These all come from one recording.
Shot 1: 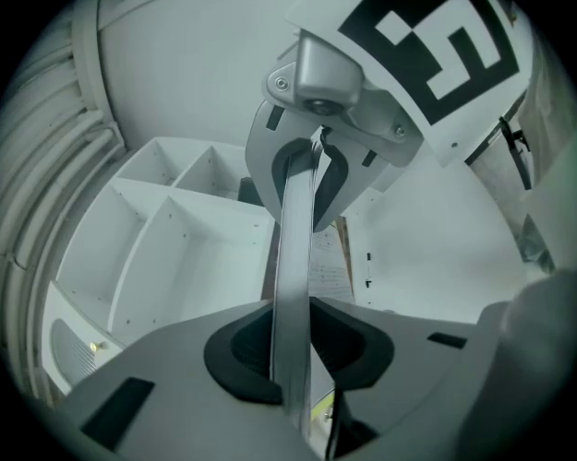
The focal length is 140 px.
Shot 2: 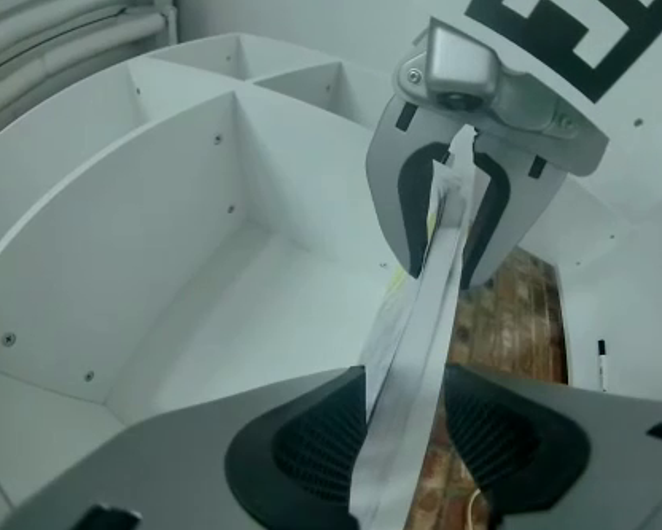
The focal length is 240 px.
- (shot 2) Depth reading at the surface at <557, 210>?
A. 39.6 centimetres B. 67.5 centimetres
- A
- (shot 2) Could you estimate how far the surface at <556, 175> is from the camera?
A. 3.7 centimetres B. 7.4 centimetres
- B
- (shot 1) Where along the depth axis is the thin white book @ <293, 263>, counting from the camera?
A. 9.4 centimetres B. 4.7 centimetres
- A
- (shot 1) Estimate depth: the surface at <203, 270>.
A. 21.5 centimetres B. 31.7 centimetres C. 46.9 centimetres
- C
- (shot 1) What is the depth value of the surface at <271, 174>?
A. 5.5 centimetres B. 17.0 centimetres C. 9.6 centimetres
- C
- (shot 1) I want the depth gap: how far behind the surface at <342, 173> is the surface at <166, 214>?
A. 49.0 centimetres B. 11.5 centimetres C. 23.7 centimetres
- C
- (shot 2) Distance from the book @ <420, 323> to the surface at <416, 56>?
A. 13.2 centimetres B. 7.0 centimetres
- A
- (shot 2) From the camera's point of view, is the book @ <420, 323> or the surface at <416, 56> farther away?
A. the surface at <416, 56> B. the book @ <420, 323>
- B
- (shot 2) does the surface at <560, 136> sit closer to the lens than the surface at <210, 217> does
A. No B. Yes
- B
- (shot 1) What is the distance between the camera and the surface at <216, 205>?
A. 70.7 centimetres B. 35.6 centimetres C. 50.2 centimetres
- B
